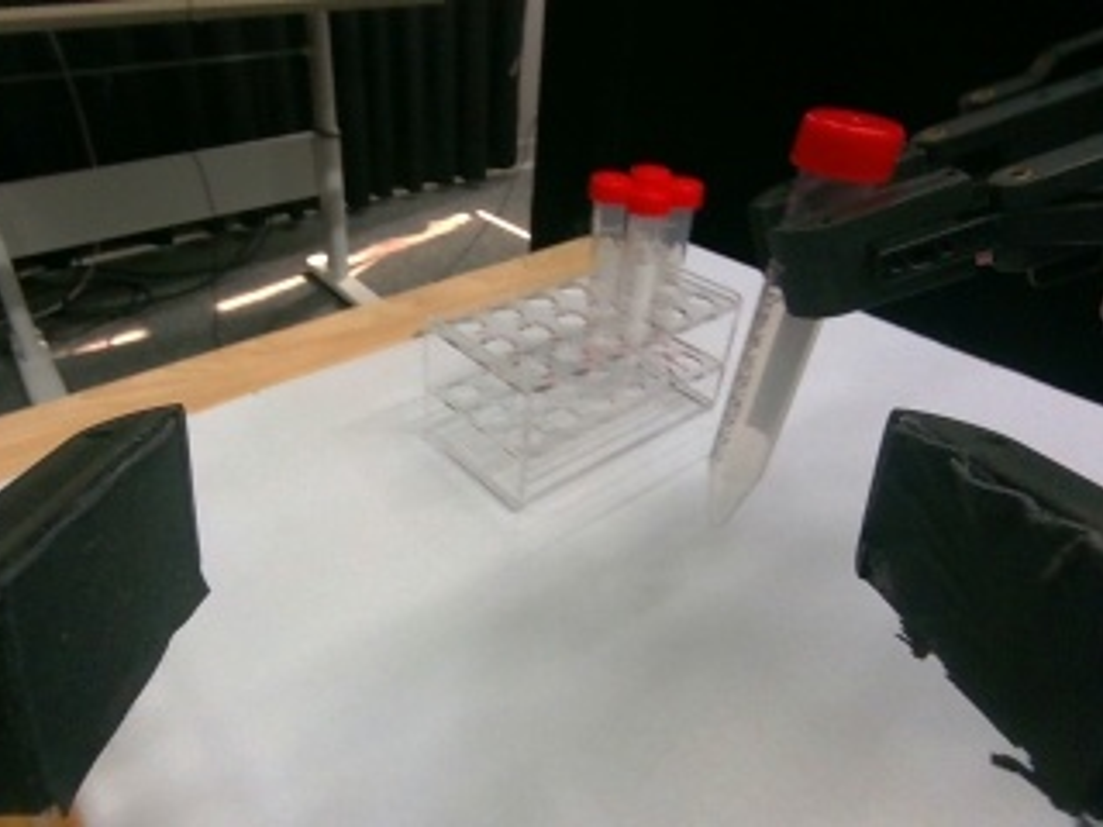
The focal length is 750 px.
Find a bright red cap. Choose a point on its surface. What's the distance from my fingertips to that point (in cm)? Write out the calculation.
Where the fingertips would meet: at (522, 464), depth ≈ 11.4 cm
Bright red cap: at (846, 143), depth ≈ 16.4 cm
Ahead = object depth - fingertip depth = 16.4 - 11.4 = 5.0 cm
Right of the fingertips ≈ 7.6 cm
Down from the fingertips ≈ -6.8 cm
Straight-line distance = √(ahead² + right² + down²) = √(5.0² + 7.6² + (-6.8)²) = 11.4 cm
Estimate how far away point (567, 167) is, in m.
1.569
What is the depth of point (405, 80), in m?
2.338
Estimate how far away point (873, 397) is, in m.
0.452
